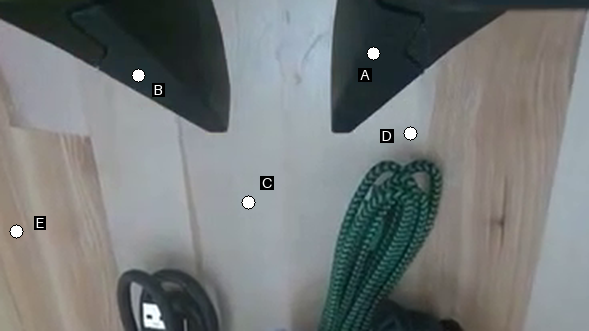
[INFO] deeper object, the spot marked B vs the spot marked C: spot marked C
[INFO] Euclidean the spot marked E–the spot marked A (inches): 9.8
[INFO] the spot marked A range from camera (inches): 2.8
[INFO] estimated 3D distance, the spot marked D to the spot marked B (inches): 4.2
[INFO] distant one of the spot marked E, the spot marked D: spot marked E
